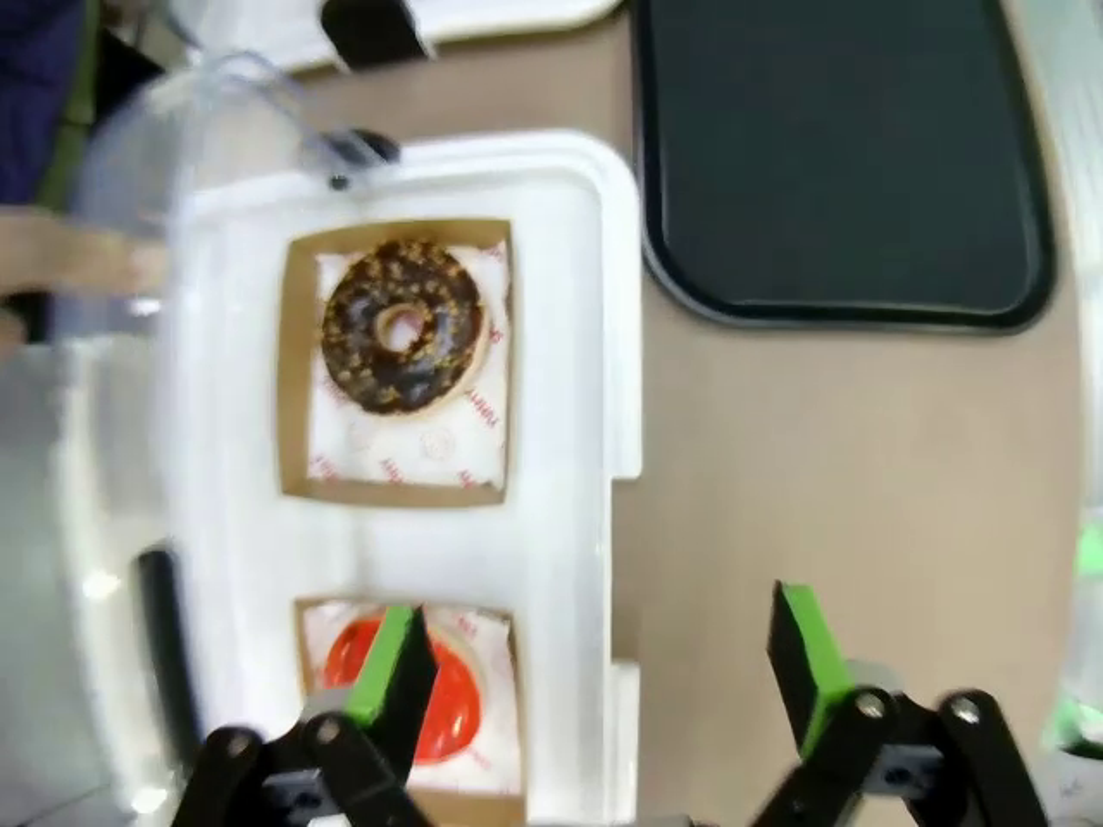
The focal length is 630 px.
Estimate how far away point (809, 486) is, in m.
0.317
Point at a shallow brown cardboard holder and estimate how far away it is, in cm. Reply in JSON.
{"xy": [485, 233], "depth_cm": 31.7}
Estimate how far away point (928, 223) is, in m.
0.304
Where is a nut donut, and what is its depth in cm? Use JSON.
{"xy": [407, 276], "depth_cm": 30.8}
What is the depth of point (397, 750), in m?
0.105
